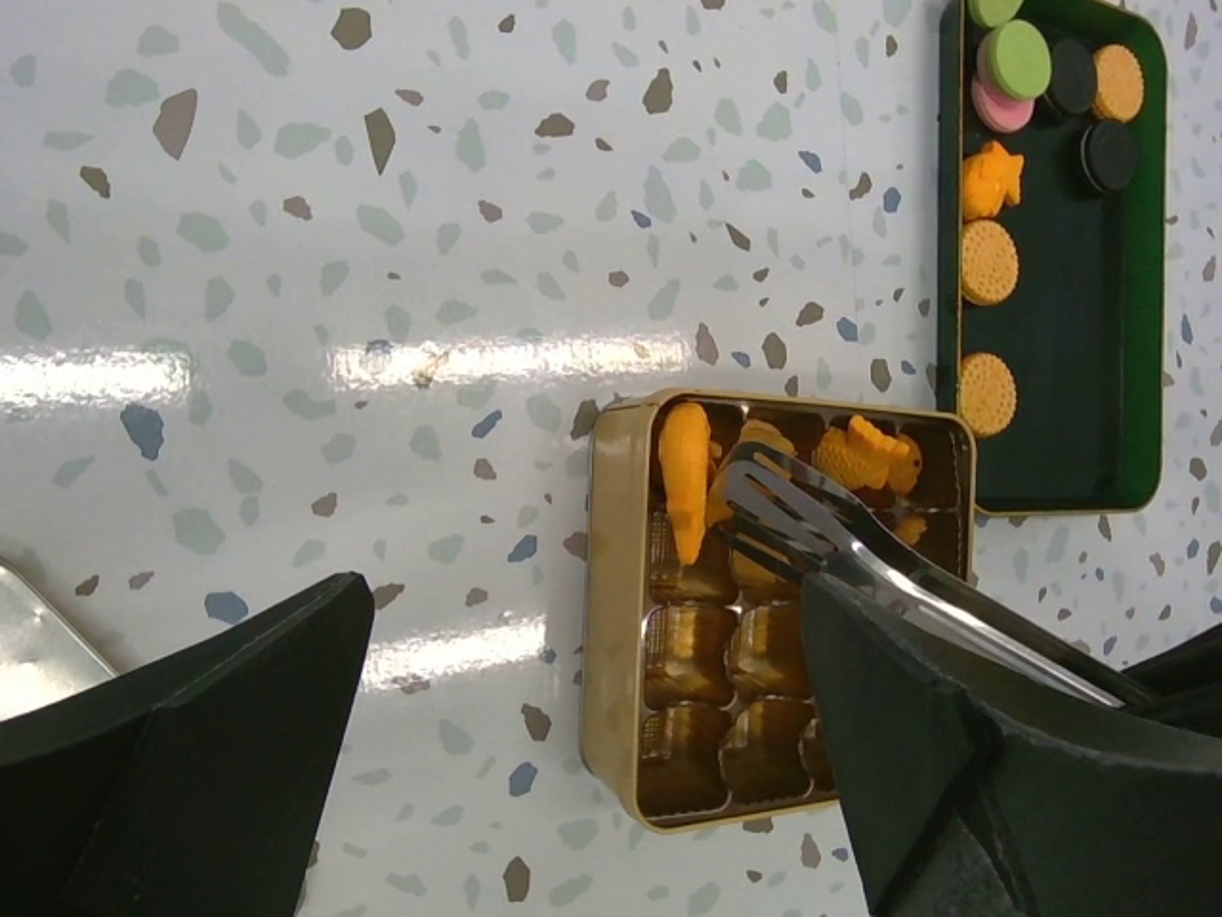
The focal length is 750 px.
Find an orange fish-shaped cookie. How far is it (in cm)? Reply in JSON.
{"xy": [990, 172], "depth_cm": 41.8}
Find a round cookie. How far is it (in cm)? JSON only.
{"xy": [986, 381], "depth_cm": 42.3}
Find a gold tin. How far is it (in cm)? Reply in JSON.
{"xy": [701, 734], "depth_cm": 33.4}
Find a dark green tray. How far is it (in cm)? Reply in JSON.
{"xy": [1075, 333], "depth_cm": 47.4}
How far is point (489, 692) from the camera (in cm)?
32.7
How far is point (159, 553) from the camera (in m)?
0.276
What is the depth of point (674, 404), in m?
0.300
